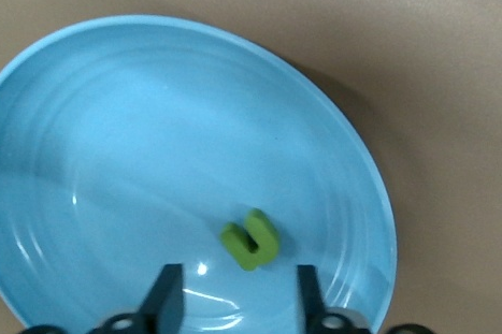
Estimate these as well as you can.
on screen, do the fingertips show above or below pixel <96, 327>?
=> above
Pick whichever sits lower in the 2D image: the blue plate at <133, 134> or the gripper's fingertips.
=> the gripper's fingertips
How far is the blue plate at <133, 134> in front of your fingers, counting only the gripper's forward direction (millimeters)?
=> 30 millimeters
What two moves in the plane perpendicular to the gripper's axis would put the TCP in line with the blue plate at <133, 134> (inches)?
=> left: 1.9 inches, up: 2.3 inches
